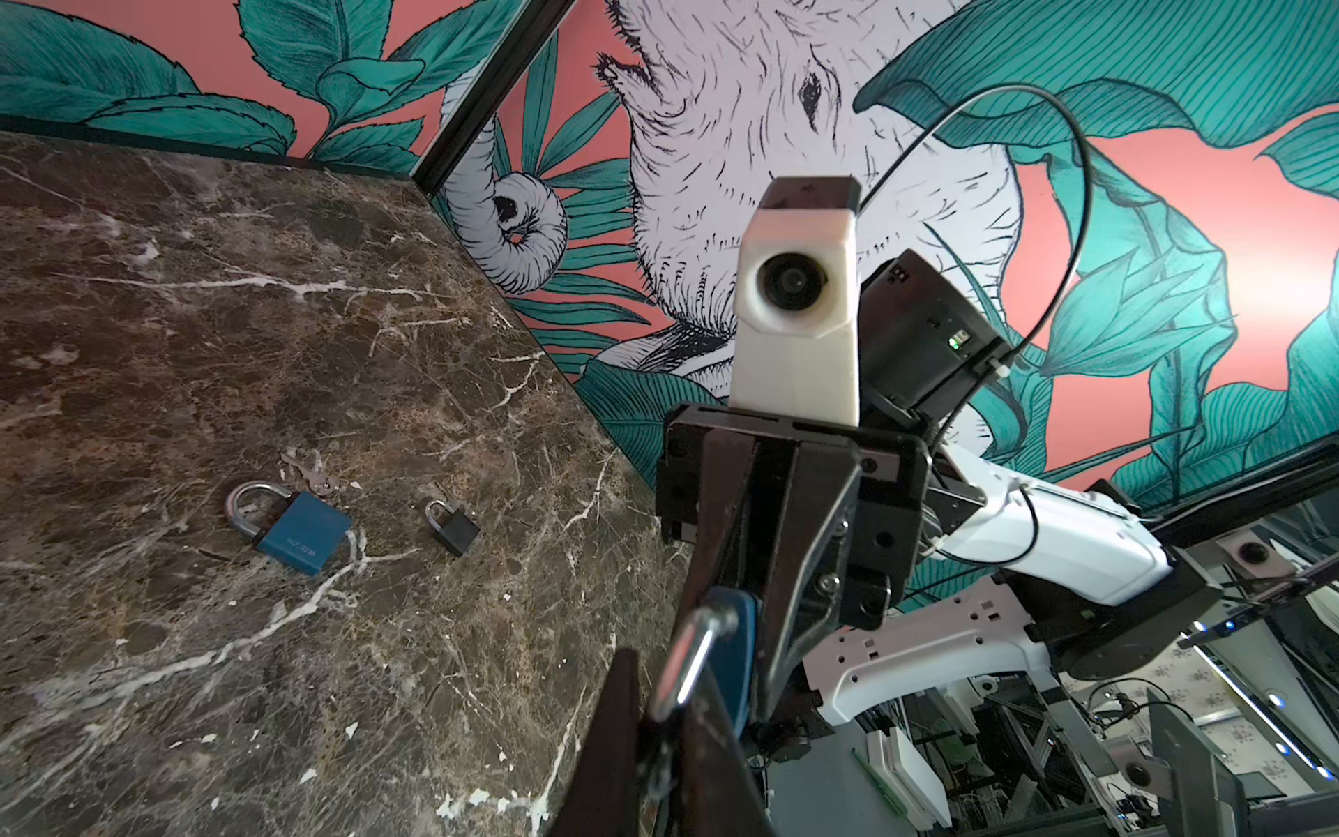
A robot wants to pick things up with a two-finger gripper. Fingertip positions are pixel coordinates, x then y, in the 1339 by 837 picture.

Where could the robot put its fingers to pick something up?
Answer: [[237, 567], [309, 485]]

